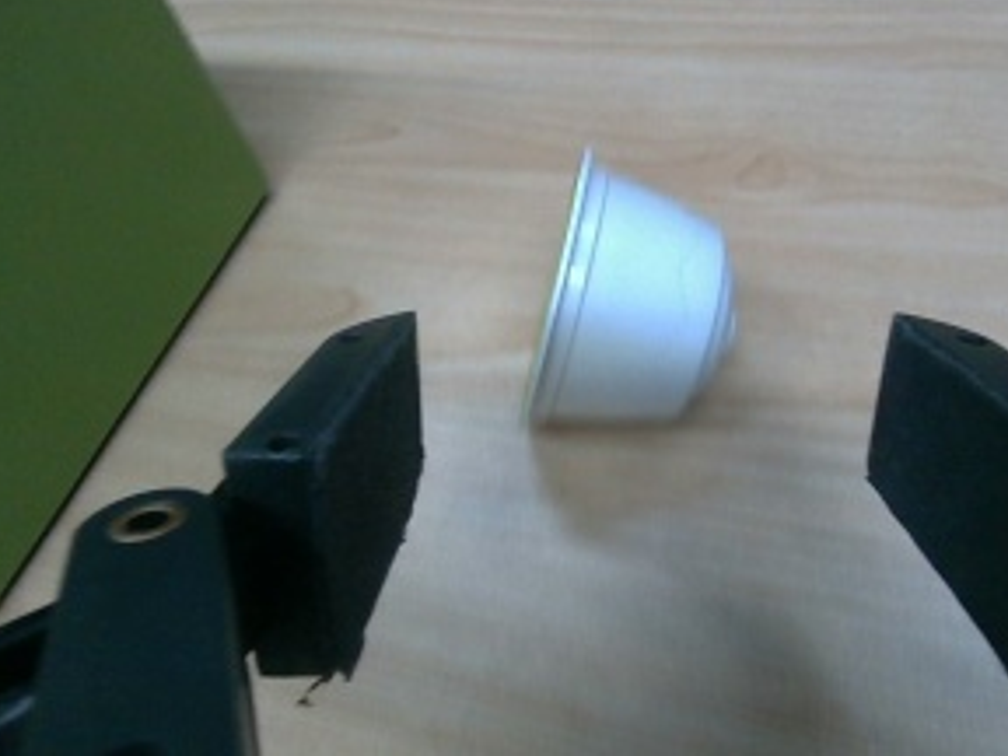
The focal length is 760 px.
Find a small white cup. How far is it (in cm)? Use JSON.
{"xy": [638, 327], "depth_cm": 12.5}
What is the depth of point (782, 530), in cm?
13.6
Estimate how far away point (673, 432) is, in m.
0.15
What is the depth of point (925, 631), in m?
0.12
